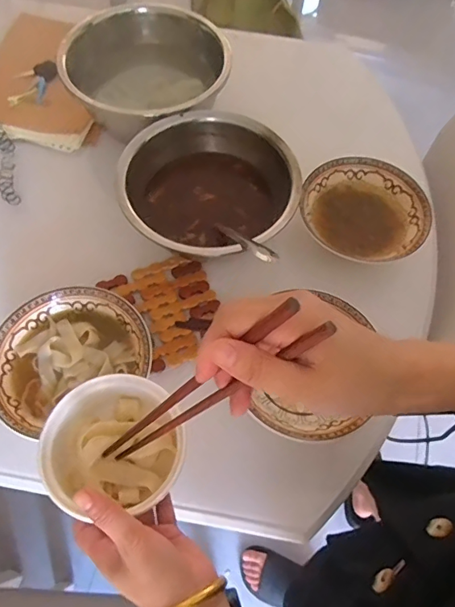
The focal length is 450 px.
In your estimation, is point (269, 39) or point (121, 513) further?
point (269, 39)

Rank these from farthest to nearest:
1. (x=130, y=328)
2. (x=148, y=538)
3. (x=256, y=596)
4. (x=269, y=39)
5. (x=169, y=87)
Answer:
1. (x=256, y=596)
2. (x=269, y=39)
3. (x=169, y=87)
4. (x=130, y=328)
5. (x=148, y=538)

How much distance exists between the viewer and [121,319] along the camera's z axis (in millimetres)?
545

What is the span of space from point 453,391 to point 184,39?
2.240 ft

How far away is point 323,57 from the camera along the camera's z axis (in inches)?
31.43

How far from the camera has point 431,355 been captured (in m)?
0.265

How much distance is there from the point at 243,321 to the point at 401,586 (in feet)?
0.862

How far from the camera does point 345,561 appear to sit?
1.425ft

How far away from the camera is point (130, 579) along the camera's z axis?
32.4 cm

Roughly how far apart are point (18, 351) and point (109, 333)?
105 millimetres

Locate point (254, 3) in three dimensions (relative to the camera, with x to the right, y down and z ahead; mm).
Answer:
(70, -781, 1177)

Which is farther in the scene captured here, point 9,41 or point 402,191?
point 9,41

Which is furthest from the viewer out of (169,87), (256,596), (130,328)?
(256,596)

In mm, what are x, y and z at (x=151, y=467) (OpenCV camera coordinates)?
(-66, 141, 389)

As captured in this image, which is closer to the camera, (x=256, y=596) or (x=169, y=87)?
(x=169, y=87)

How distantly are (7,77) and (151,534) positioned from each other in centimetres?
80.9

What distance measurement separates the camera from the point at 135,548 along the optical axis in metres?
0.323

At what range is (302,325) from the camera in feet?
0.789

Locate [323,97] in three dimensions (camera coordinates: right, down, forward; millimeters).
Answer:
(180, -384, 842)

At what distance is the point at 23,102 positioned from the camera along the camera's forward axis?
0.768 m

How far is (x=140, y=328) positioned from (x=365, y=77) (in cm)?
59.2

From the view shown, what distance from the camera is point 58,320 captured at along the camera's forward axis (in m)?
0.547

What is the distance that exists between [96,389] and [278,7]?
44.38 inches
